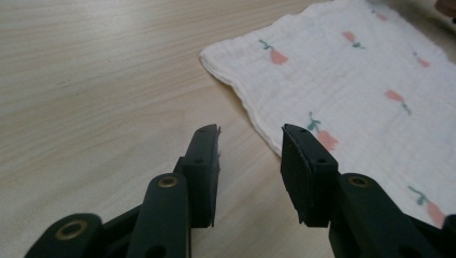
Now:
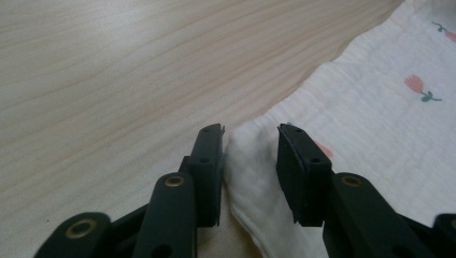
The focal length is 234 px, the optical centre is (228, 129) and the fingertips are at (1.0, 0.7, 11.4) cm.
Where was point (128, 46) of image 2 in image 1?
out of view
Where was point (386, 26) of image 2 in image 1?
[335, 3]
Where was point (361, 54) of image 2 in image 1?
[315, 14]
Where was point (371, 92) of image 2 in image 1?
[318, 35]
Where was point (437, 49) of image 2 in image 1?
[368, 21]
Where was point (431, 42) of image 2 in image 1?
[365, 17]
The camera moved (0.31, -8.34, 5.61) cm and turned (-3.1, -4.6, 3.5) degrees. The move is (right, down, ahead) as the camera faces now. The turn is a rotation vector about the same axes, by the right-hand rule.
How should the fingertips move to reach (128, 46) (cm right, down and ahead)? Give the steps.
Same point in image 1: out of view, so can't triangulate
Depth by eye ~ 13.8 cm
Right of the camera = (x - centre x) * depth / focal length = (128 - 228) * 13.8 / 234 = -5.9 cm
Down from the camera = (y - centre y) * depth / focal length = (46 - 129) * 13.8 / 234 = -4.9 cm
From the fingertips = (right, down, depth) - fingertips = (-5.9, -4.9, 13.8) - (1.0, 0.7, 11.4) = (-6.9, -5.6, 2.4) cm
Between the fingers? no
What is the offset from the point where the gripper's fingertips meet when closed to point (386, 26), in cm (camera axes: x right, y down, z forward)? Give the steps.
Same point in image 1: (335, 3)
Lens distortion: small
Without the rotation = (335, 3) rotated by (3.1, 4.6, -3.5) degrees = (354, -27)
Shift in y = -27 - 26 = -53 px
Pixels from centre = -27 - 129 = -156 px
Depth = (focal length * move down - pixels from centre * move ahead) / shift = (234 * (-8.34) - (-156) * 5.61) / (-53) = (-1951.56 - (-875.16)) / (-53) = -1076.4 / (-53) = 20.3 cm
Right of the camera ~ 13.9 cm
Down from the camera ~ -9.1 cm
From the fingertips = (right, down, depth) - fingertips = (13.9, -9.1, 20.3) - (1.0, 0.7, 11.4) = (12.9, -9.8, 8.9) cm
Between the fingers? no
